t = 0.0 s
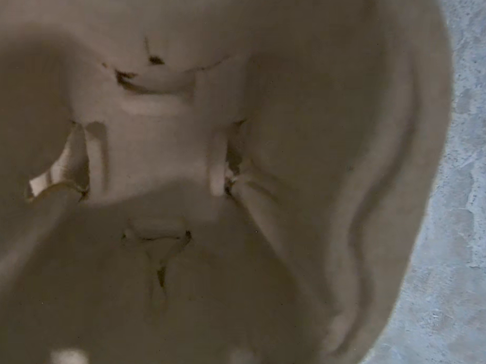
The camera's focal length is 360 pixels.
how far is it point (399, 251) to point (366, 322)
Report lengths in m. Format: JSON {"result_m": 0.017}
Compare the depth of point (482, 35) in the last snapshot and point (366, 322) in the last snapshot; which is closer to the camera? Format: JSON {"result": "point (366, 322) in the last snapshot"}
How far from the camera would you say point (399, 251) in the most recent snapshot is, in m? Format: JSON {"result_m": 0.086}
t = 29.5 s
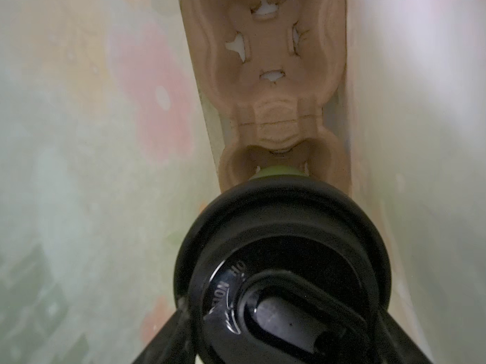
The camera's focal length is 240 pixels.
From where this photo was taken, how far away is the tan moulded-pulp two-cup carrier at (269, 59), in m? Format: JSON {"result_m": 0.182}
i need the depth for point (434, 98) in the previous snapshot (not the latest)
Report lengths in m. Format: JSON {"result_m": 0.073}
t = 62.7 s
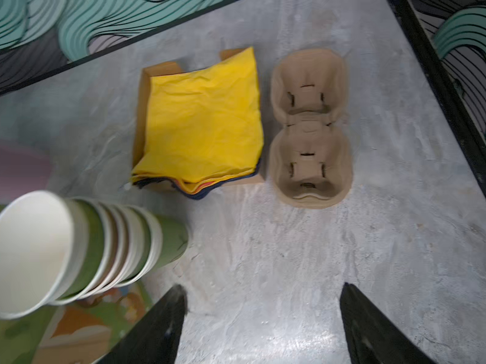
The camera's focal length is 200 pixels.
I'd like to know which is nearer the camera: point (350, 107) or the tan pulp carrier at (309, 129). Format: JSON {"result": "tan pulp carrier at (309, 129)"}
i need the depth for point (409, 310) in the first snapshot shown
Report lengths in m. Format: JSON {"result_m": 0.256}
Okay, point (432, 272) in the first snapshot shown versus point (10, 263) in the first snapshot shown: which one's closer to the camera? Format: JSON {"result": "point (10, 263) in the first snapshot shown"}
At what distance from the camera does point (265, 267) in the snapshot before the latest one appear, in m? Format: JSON {"result_m": 0.082}
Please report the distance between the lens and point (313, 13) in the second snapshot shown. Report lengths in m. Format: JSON {"result_m": 0.153}
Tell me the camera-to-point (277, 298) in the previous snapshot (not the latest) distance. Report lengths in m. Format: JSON {"result_m": 0.080}
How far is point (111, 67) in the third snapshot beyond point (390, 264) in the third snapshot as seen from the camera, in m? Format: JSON {"result_m": 0.208}
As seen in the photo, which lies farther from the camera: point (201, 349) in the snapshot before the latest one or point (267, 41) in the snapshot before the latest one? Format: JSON {"result": "point (267, 41) in the snapshot before the latest one"}
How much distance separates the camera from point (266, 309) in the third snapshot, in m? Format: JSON {"result_m": 0.308}
